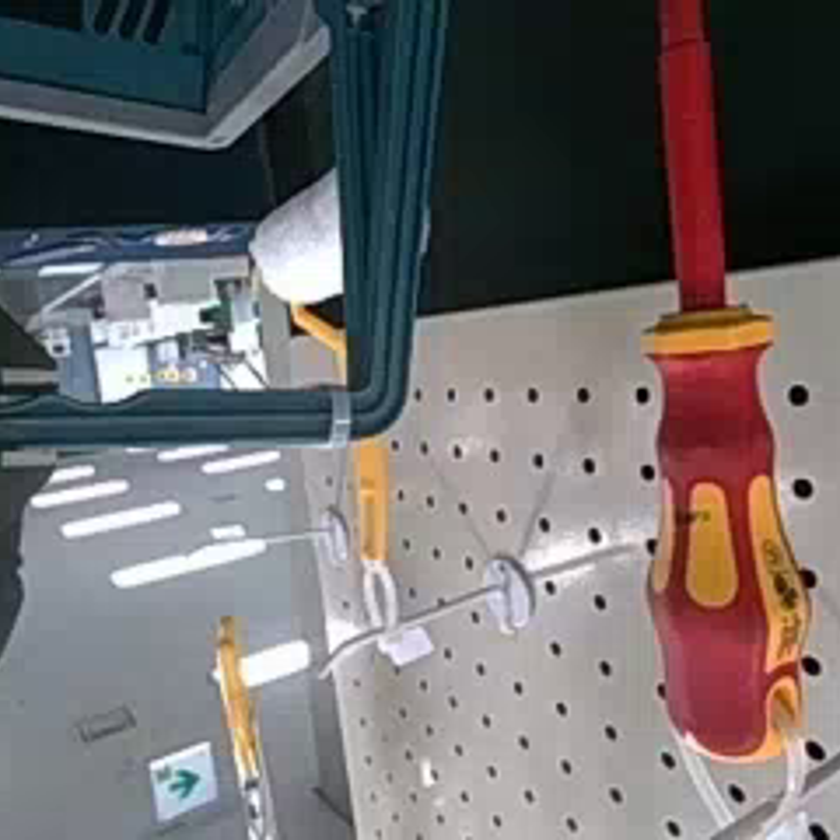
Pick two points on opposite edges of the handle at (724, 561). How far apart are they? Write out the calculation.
Physical span ≈ 9.7 cm
Edges: (691, 317), (751, 761)
Span in pixels = sqrt((751 - 691)^2 + (761 - 317)^2) = 448 px
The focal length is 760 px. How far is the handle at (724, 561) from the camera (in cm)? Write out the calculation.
Distance = focal length * physical span / span in pixels = 760 * 9.7 / 448 = 16.5 cm
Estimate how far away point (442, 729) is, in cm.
44.8
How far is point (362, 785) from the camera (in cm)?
56.2
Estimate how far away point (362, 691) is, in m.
0.533
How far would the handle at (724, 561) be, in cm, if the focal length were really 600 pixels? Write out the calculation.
Distance = focal length * physical span / span in pixels = 600 * 9.7 / 448 = 13.0 cm
